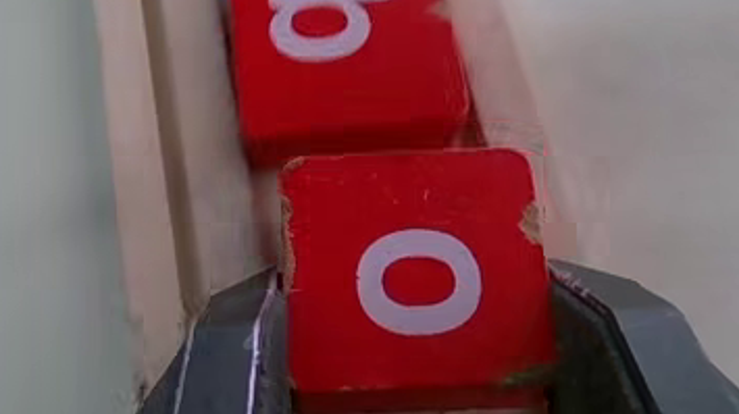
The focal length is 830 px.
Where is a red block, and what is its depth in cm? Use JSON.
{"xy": [415, 267], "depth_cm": 9.5}
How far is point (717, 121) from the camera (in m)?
0.125
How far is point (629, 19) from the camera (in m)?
0.131
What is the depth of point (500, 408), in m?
0.095
